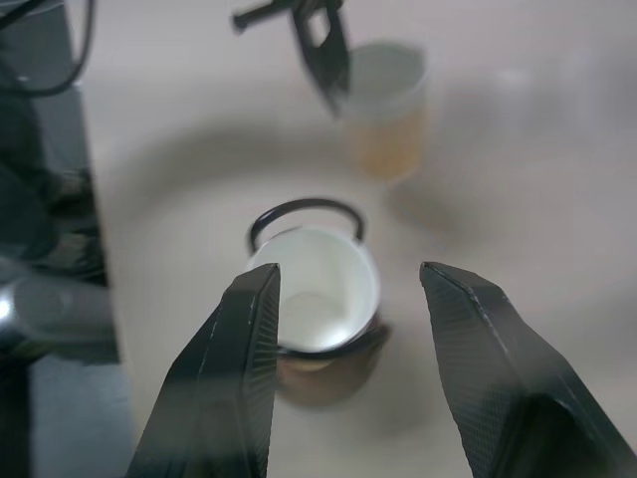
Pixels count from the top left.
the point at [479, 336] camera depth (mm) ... 70
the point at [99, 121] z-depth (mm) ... 415
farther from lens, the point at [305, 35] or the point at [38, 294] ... point at [38, 294]
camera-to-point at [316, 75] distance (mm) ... 272
